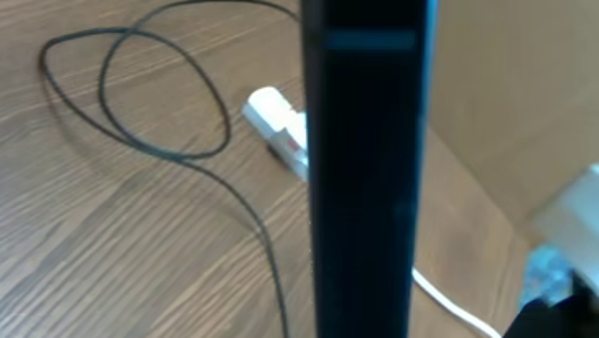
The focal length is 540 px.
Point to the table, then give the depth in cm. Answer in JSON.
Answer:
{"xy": [453, 230], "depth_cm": 87.7}

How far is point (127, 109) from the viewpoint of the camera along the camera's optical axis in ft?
1.946

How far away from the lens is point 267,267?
59.8cm

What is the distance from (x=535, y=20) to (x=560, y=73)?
3.83 inches

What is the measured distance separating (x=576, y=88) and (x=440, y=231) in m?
0.334

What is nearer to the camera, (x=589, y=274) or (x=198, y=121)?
(x=589, y=274)

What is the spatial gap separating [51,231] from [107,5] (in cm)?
29.8

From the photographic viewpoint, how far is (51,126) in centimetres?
53.1

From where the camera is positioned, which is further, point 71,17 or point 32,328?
point 71,17

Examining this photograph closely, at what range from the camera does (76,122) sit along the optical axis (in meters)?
0.549

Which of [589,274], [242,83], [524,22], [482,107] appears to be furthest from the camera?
[482,107]

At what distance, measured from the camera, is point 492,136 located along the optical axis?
0.959 m

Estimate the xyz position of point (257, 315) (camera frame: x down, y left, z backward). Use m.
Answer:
(0.152, 0.042, -0.559)

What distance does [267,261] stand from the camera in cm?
60.3

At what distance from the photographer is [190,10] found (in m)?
0.742

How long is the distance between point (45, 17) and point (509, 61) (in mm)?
691

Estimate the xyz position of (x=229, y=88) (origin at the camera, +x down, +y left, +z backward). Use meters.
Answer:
(-0.104, 0.088, -0.712)

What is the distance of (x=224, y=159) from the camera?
25.30 inches
